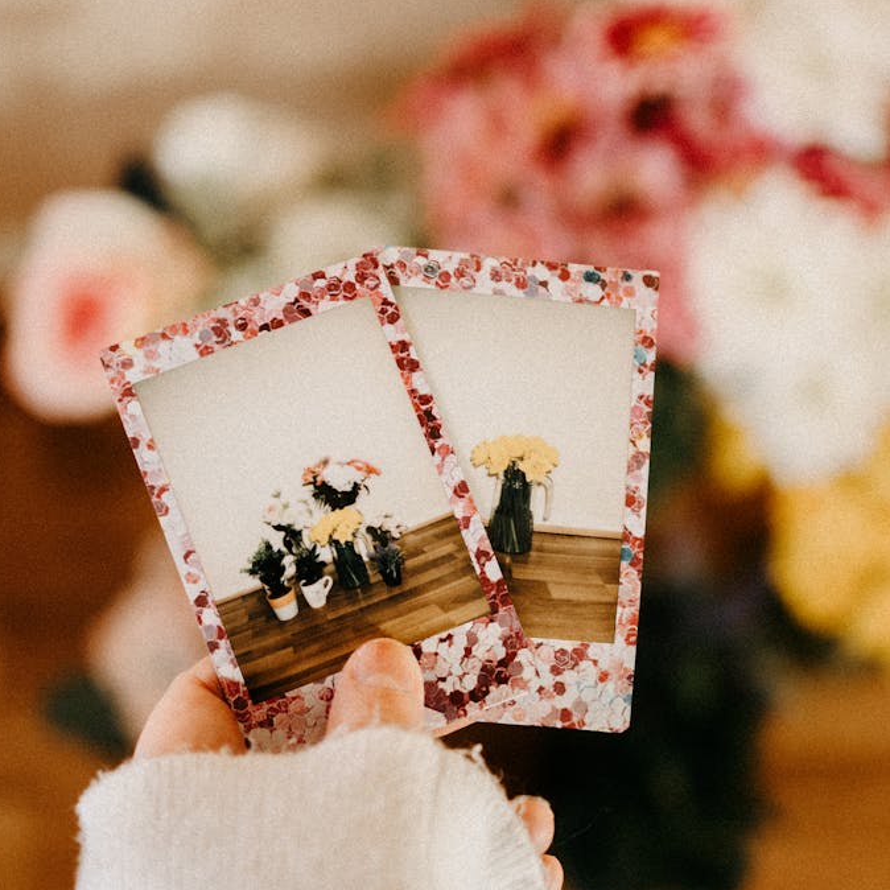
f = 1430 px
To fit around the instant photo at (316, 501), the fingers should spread 5.6 cm.
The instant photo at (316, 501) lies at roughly 26.9 cm from the camera.
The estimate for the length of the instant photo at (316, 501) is 8.8 cm.
